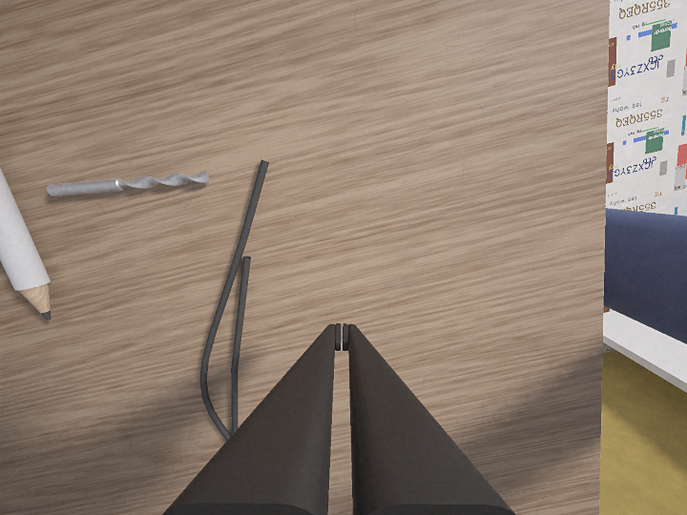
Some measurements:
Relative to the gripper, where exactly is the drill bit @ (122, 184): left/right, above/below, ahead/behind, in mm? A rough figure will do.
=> 113 mm left, 61 mm up and 38 mm forward.
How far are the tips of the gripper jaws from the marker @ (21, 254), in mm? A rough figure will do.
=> 174 mm, roughly.
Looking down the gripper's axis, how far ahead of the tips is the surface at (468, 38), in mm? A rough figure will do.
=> Around 50 mm forward.
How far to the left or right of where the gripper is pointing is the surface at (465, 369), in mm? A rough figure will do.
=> Should be 82 mm right.
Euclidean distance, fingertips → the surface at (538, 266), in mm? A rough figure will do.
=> I'd put it at 128 mm.
